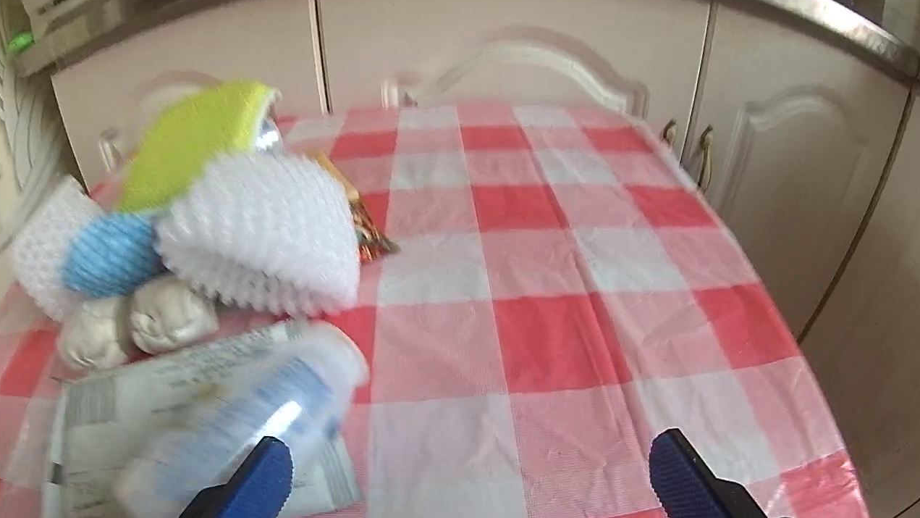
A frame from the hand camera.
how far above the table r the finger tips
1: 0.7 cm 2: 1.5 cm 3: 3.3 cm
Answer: 3
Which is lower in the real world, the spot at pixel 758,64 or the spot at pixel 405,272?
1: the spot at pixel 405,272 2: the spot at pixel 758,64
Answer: 1
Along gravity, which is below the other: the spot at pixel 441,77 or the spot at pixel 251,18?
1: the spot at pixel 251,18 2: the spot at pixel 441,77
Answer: 2
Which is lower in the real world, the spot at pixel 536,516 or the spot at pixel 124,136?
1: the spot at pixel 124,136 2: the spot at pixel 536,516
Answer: 2
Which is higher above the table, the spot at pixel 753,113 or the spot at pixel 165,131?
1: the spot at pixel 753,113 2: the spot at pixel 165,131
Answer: 2
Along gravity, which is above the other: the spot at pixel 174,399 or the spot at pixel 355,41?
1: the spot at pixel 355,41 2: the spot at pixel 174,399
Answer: 1
